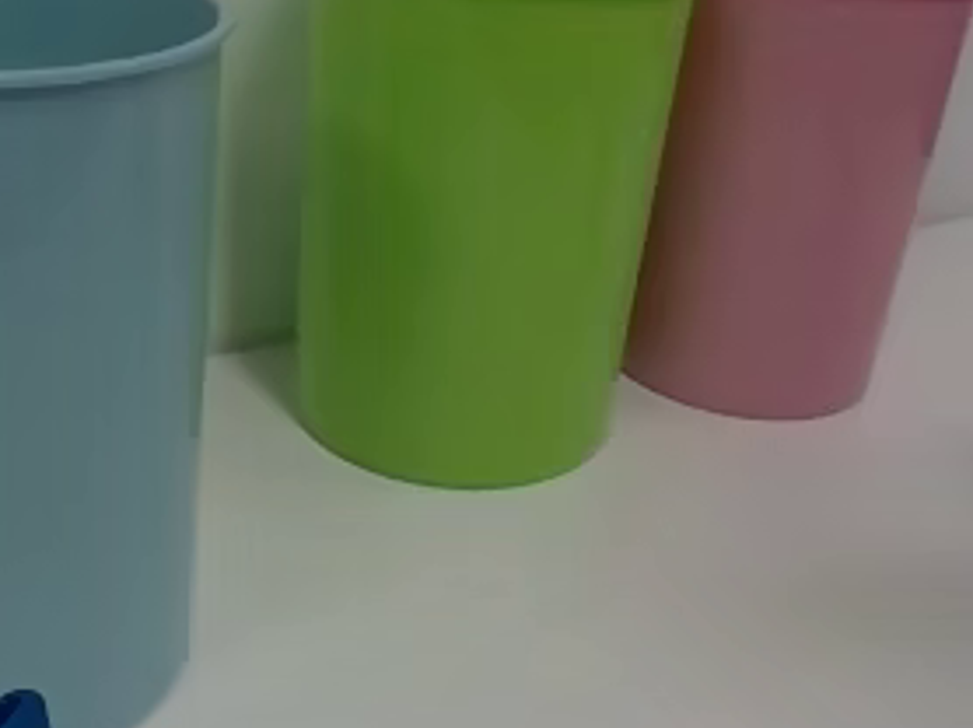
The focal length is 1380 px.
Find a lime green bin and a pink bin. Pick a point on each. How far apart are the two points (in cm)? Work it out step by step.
Lime green bin: pixel (484, 141), depth ≈ 49.6 cm
Pink bin: pixel (810, 103), depth ≈ 57.9 cm
Difference in the image plane ≈ 13.4 cm
Depth difference = 57.9 - 49.6 = 8.3 cm
Total distance = sqrt(difference in the image plane^2 + depth difference^2) = sqrt(13.4^2 + 8.3^2) = 15.8 cm
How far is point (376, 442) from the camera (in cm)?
55.6
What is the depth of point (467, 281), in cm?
52.1
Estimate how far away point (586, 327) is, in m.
0.55
